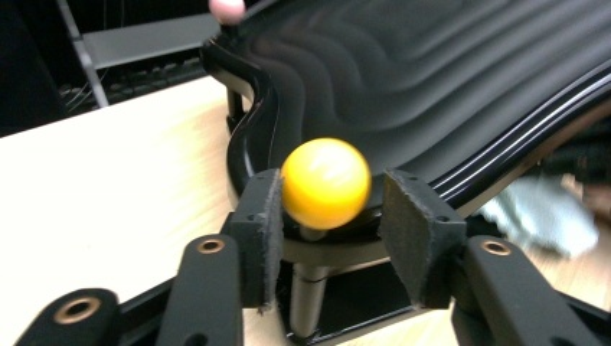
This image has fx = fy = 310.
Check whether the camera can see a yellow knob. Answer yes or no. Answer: Yes.
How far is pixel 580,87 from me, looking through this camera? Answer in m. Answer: Approximately 0.146m.
